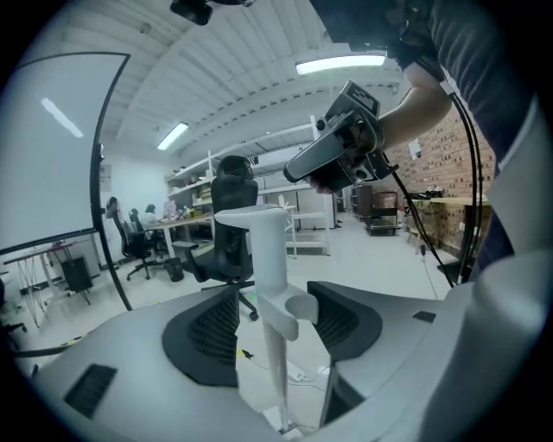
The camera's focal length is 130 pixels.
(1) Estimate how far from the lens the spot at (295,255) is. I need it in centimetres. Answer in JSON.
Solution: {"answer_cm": 185}
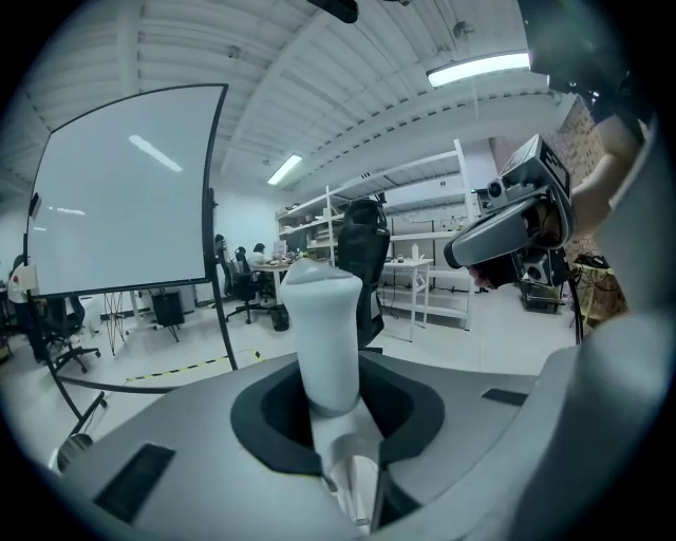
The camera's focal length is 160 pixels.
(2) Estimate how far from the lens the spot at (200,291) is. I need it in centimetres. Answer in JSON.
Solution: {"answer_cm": 255}
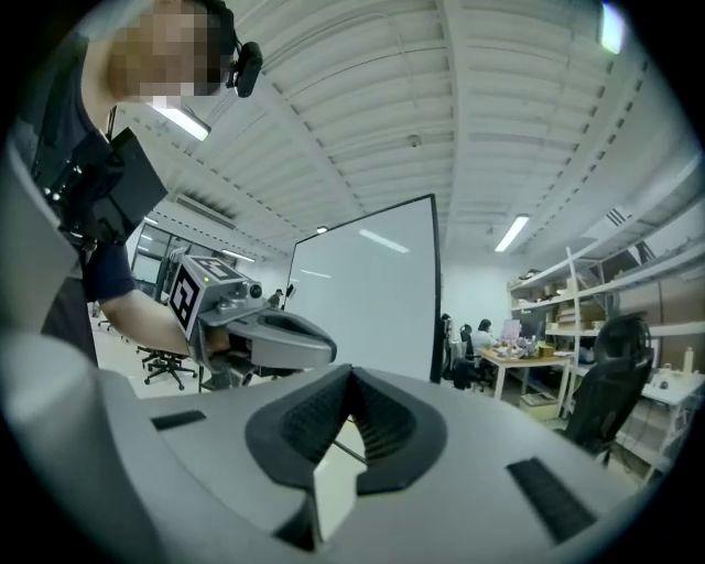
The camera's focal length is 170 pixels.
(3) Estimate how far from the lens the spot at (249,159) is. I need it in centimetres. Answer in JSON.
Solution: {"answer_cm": 175}
